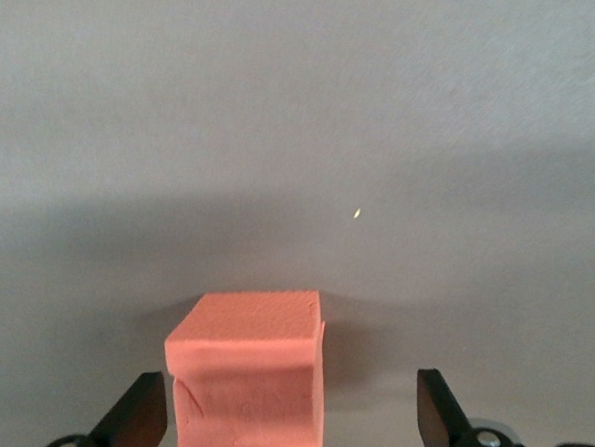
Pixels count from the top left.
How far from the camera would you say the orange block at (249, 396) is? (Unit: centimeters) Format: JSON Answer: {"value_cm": 15.8}
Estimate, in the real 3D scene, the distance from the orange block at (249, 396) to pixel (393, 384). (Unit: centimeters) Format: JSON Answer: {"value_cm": 9.0}
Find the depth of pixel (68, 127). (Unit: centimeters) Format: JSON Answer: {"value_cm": 20.8}
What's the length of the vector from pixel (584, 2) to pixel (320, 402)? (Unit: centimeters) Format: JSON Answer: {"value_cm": 21.3}
